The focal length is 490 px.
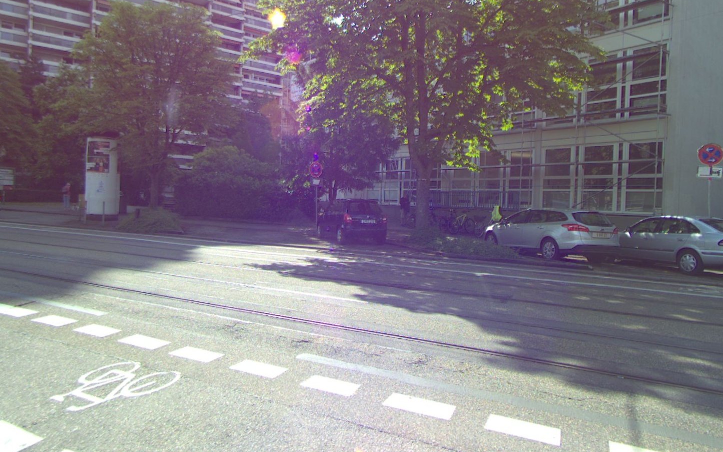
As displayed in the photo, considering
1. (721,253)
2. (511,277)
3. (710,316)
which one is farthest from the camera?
(721,253)

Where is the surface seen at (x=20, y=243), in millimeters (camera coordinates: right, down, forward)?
(-8247, 411, 11330)

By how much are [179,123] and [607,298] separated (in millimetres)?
17969

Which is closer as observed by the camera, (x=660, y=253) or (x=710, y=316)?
(x=710, y=316)

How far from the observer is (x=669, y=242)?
13.3 metres

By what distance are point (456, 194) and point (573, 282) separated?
16.9m

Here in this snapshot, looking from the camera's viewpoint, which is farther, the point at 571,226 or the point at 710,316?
the point at 571,226

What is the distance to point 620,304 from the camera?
7.12 metres

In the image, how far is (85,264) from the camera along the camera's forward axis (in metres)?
8.58

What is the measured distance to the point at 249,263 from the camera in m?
9.47

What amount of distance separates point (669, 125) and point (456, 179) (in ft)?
35.9

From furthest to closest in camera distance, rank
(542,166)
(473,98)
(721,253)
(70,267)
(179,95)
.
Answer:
(542,166) → (179,95) → (473,98) → (721,253) → (70,267)

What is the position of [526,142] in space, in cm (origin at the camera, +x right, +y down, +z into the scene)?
(795, -391, 2454)

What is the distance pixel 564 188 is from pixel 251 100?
50.8m

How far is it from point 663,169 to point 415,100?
1088 cm

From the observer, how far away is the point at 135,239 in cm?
1373

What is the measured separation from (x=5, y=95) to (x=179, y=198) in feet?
53.1

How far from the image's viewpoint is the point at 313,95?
17660mm

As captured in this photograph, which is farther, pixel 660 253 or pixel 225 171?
pixel 225 171

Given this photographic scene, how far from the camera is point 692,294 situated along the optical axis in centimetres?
835

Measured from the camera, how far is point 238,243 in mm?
13988

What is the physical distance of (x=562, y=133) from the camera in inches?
906

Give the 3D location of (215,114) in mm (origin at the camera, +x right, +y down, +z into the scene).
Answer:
(-7359, -5385, 24010)
